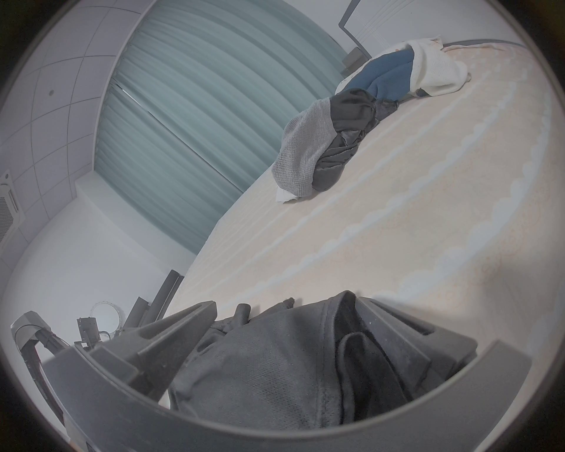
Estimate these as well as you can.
the spot at (x=201, y=102) depth ... 1108 millimetres
measured distance the spot at (x=154, y=222) to the spot at (x=375, y=148) ... 2946 millimetres
greater camera distance (the spot at (x=375, y=148), the spot at (x=154, y=222)) ... the spot at (x=154, y=222)
Euclidean the spot at (x=199, y=148)–the spot at (x=223, y=110) ... 487 millimetres
farther from camera (the spot at (x=223, y=110) vs the spot at (x=343, y=95)) ... the spot at (x=223, y=110)
the spot at (x=199, y=148) depth ... 1399 millimetres
